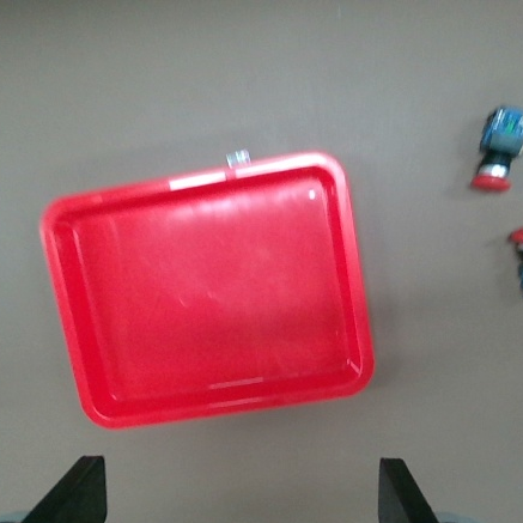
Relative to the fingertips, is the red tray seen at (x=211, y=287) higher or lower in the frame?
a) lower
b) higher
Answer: b
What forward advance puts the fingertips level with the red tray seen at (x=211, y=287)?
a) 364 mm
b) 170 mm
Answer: a
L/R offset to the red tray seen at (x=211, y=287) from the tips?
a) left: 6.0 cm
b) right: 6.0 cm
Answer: a
